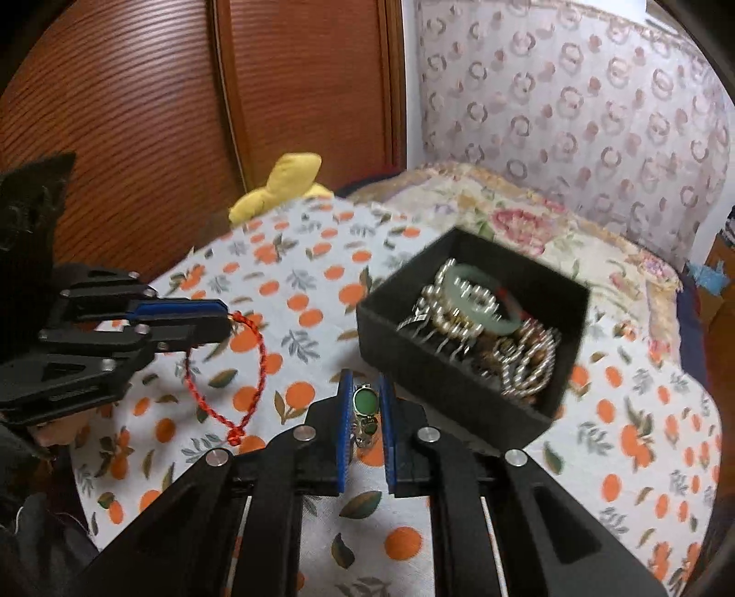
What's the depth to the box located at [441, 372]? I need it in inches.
5.7 in
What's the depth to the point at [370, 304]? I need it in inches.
6.9 in
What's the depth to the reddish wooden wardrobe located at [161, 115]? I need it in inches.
18.2 in
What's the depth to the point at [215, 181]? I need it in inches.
27.8 in
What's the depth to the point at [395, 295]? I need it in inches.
7.7 in
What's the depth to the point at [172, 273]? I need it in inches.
12.2 in
